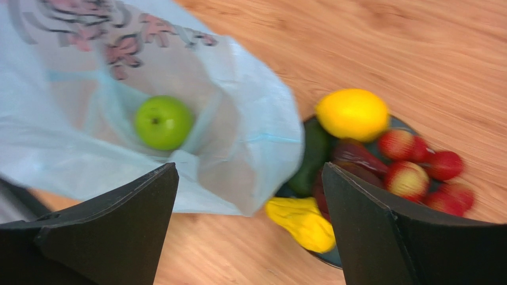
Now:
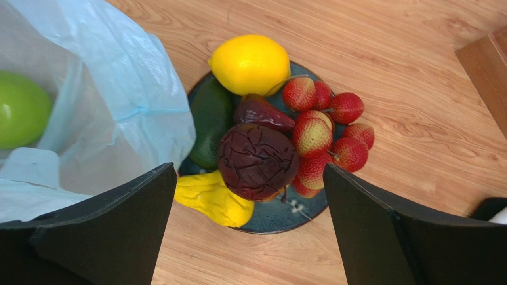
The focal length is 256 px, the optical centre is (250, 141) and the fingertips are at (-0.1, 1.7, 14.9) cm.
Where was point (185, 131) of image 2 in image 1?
[293, 158]
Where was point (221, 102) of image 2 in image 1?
[321, 141]
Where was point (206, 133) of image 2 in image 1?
[305, 164]
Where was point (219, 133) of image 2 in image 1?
[316, 166]
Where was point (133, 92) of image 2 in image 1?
[264, 123]
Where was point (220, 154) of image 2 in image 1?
[316, 182]
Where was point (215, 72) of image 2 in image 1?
[320, 116]
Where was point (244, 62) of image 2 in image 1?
[347, 111]
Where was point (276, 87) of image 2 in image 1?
[373, 135]
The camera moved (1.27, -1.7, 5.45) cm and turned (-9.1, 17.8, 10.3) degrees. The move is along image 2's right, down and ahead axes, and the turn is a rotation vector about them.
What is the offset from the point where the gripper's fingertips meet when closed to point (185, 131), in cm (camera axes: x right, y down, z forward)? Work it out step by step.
Same point in image 1: (293, 158)
Lens distortion: small
Corrected for the turn = (293, 158) rotated by (9.1, -17.8, -10.3) degrees = (212, 116)
Parallax in x = 212 - 185 = 27 px
Pixels from centre = 212 - 250 = -38 px
Depth = (focal length × move right - pixels from centre × move ahead) / parallax = (256 × 1.27 - (-38) × 5.45) / 27 = (325.12 - (-207.1)) / 27 = 532.22 / 27 = 19.7 cm
Right of the camera = (x - centre x) × depth / focal length = (185 - 250) × 19.7 / 256 = -5.0 cm
Down from the camera = (y - centre y) × depth / focal length = (131 - 141) × 19.7 / 256 = -0.8 cm
From the fingertips = (right, down, depth) - fingertips = (-5.0, -0.8, 19.7) - (-0.1, 1.7, 14.9) = (-4.9, -2.5, 4.8) cm
Between the fingers? no
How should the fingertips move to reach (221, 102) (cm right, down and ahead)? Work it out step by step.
Same point in image 1: (321, 141)
Lens distortion: small
Corrected for the turn = (321, 141) rotated by (9.1, -17.8, -10.3) degrees = (236, 95)
Parallax in x = 236 - 221 = 15 px
Pixels from centre = 236 - 250 = -14 px
Depth = (focal length × move right - pixels from centre × move ahead) / parallax = (256 × 1.27 - (-14) × 5.45) / 15 = (325.12 - (-76.3)) / 15 = 401.42 / 15 = 26.8 cm
Right of the camera = (x - centre x) × depth / focal length = (221 - 250) × 26.8 / 256 = -3.0 cm
Down from the camera = (y - centre y) × depth / focal length = (102 - 141) × 26.8 / 256 = -4.1 cm
From the fingertips = (right, down, depth) - fingertips = (-3.0, -4.1, 26.8) - (-0.1, 1.7, 14.9) = (-2.9, -5.8, 11.9) cm
Between the fingers? no
